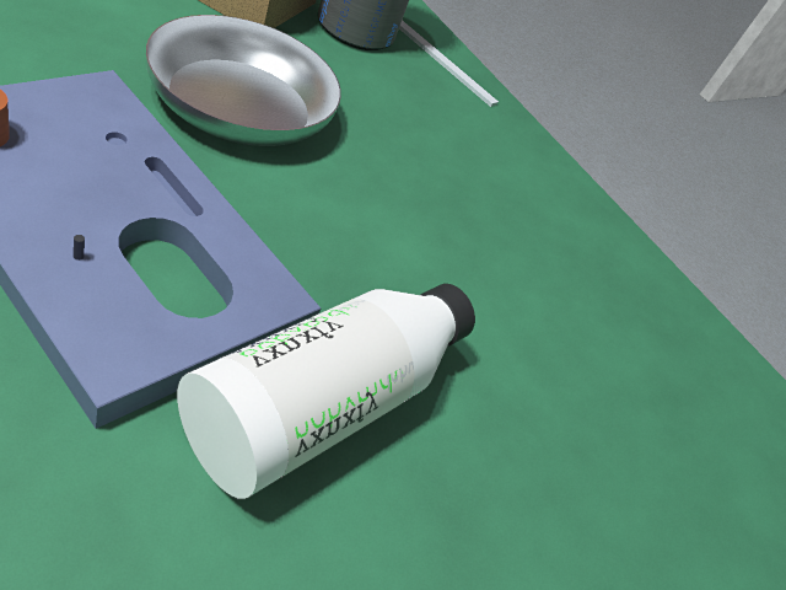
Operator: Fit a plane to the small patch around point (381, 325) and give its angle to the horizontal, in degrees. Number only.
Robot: 3
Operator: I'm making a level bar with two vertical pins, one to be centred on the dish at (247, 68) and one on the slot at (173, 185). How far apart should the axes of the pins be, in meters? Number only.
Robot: 0.12
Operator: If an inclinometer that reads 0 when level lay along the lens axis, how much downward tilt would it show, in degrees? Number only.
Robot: 43
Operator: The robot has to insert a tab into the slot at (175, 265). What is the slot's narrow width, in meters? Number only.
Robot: 0.04
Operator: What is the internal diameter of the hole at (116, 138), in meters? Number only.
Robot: 0.01
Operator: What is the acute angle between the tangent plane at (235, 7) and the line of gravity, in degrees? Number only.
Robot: 0
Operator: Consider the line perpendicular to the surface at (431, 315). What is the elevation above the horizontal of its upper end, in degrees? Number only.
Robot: 60
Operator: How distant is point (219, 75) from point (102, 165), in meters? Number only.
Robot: 0.14
